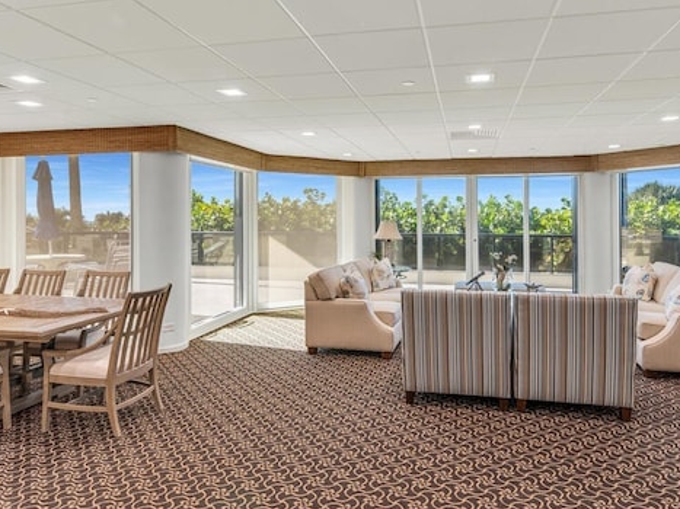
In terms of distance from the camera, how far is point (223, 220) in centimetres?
715

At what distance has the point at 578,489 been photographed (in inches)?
103

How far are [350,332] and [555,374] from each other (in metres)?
2.29

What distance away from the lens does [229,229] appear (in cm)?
731

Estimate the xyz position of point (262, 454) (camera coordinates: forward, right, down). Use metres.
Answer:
(3.14, -0.48, 1.25)

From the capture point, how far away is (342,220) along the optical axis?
8.65 meters

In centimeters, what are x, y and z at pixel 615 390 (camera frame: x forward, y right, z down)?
(349, 201, 99)

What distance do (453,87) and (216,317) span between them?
4.68 metres

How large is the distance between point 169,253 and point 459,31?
417cm

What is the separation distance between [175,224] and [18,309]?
199cm

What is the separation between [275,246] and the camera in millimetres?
8192

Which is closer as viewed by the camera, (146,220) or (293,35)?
(293,35)

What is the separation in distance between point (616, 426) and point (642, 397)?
0.78 metres

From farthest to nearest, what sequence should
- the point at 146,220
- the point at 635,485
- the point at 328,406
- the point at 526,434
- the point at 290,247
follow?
1. the point at 290,247
2. the point at 146,220
3. the point at 328,406
4. the point at 526,434
5. the point at 635,485

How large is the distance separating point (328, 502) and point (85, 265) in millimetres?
4869

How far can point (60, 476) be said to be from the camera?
294 centimetres

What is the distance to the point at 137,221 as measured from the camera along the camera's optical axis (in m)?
5.61

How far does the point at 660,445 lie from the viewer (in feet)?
10.1

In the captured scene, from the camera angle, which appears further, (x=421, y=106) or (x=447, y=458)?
(x=421, y=106)

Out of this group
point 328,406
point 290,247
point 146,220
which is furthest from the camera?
point 290,247

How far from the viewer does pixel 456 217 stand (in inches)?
340

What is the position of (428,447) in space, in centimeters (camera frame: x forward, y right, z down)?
(318, 58, 124)

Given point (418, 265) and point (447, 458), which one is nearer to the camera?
point (447, 458)
